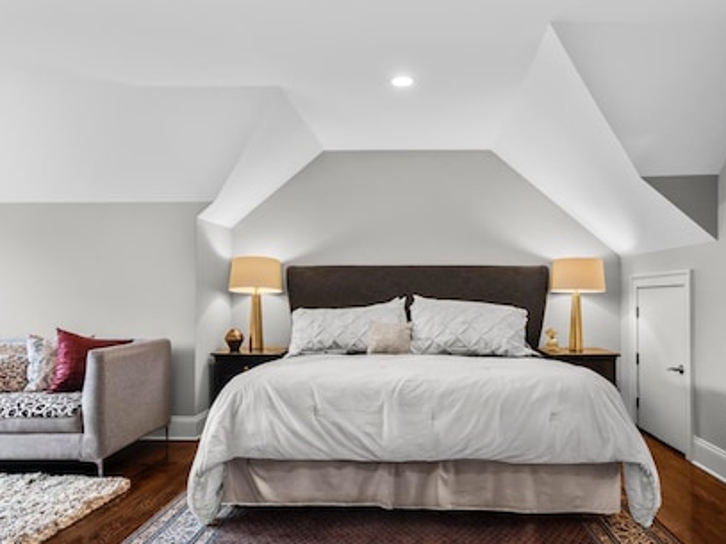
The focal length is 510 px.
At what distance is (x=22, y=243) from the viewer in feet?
13.6

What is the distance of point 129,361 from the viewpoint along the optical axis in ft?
10.6

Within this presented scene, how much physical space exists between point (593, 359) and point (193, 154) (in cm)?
304

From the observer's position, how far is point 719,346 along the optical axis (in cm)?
267

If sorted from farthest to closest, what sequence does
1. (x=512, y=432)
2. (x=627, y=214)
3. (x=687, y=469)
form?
(x=627, y=214)
(x=687, y=469)
(x=512, y=432)

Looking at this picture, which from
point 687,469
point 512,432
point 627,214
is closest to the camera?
point 512,432

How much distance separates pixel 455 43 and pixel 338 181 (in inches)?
72.8

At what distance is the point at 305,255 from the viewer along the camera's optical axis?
13.7 feet

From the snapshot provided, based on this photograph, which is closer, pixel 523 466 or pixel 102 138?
pixel 523 466

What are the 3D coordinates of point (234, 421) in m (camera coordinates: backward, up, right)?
(-2.30, -0.68, -0.56)

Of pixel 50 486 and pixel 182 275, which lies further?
pixel 182 275

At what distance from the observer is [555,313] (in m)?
3.92

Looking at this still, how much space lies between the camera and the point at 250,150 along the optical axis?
11.4 feet

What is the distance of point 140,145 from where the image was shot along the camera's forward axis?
11.6 feet

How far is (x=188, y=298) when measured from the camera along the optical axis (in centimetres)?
389

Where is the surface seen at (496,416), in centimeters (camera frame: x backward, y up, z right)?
(-214, -64, 59)

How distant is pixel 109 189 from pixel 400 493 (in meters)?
3.08

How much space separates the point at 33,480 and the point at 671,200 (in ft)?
12.8

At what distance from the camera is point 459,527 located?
216cm

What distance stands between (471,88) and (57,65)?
2.22m

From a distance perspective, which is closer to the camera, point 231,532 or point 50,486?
point 231,532

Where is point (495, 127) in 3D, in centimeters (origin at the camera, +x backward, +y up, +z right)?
(-354, 100, 94)

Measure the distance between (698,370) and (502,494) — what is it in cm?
163
